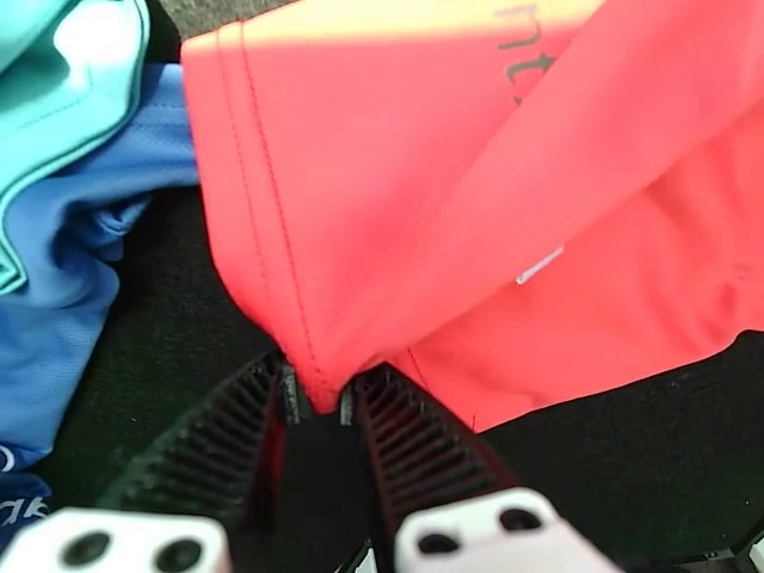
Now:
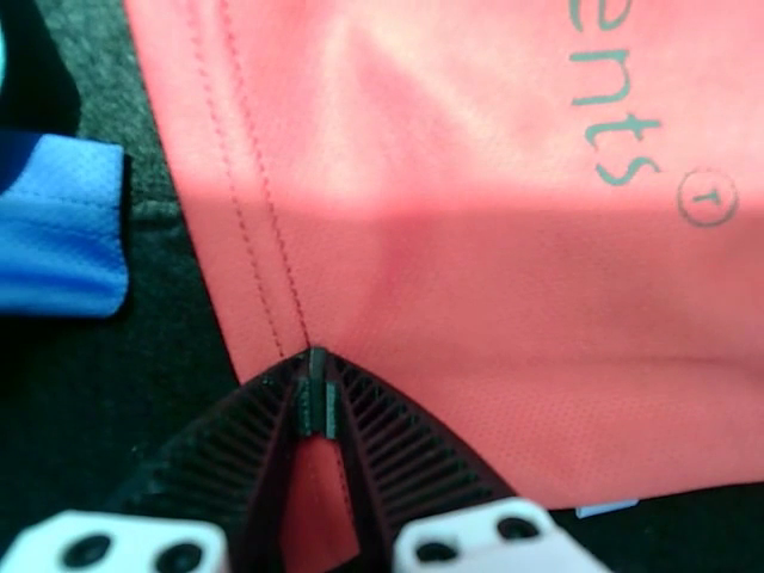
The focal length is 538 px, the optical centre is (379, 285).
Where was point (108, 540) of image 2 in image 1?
on the gripper
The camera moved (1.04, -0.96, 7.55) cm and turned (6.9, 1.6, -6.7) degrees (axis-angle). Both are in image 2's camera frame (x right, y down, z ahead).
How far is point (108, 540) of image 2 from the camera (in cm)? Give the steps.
Same point in image 1: it moves with the camera, so can't triangulate
Depth ≈ 7.3 cm
